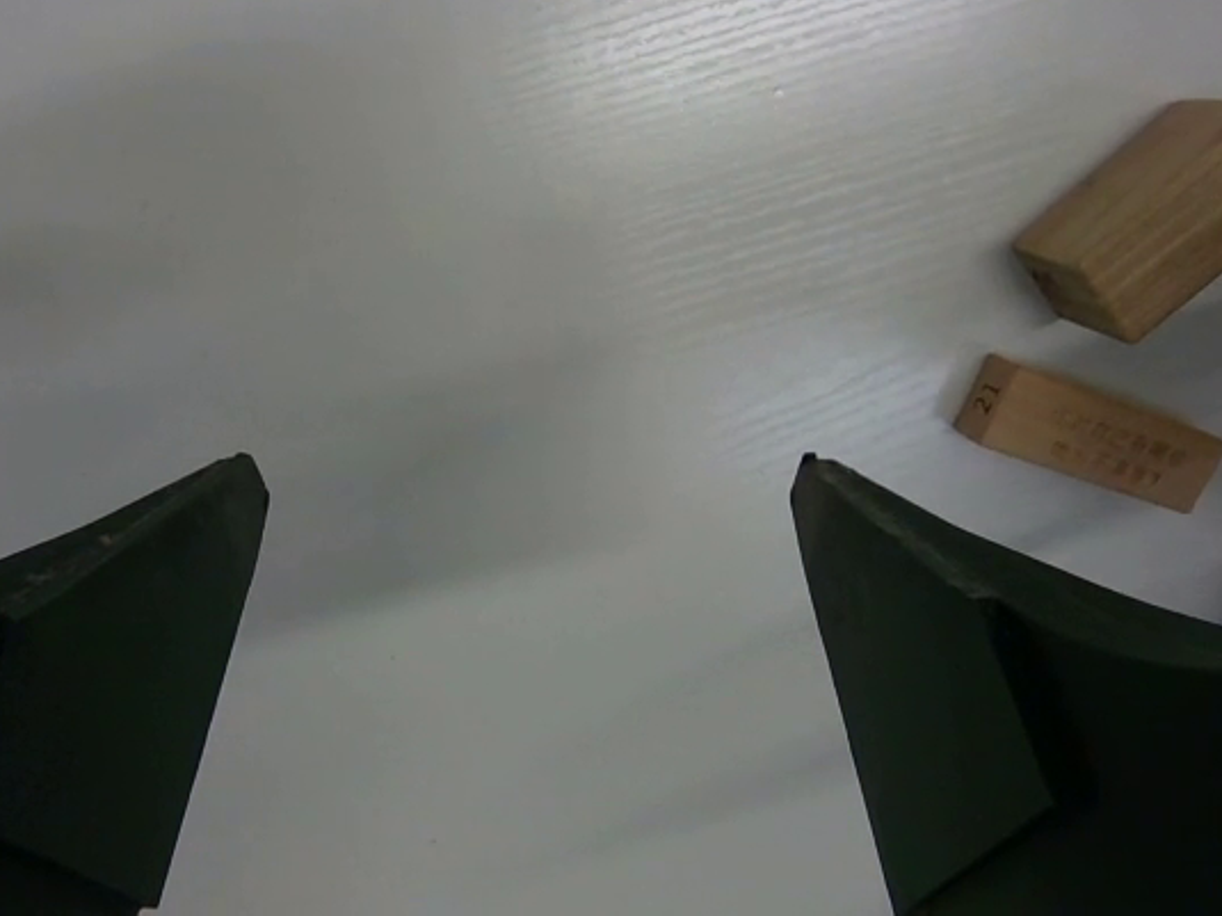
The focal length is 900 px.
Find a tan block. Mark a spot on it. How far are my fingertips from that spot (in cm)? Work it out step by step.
Where the fingertips would meet: pixel (523, 480), depth ≈ 14.9 cm
Tan block: pixel (1035, 414), depth ≈ 24.7 cm
Forward = object depth − fingertip depth = 24.7 − 14.9 = 9.8 cm
Right of the fingertips ≈ 13.8 cm
Down from the fingertips ≈ -0.6 cm
Straight-line distance = √(forward² + right² + down²) = √(9.8² + 13.8² + (-0.6)²) = 16.9 cm
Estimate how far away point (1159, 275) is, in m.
0.221
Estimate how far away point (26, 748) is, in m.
0.085
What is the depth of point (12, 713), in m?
0.083
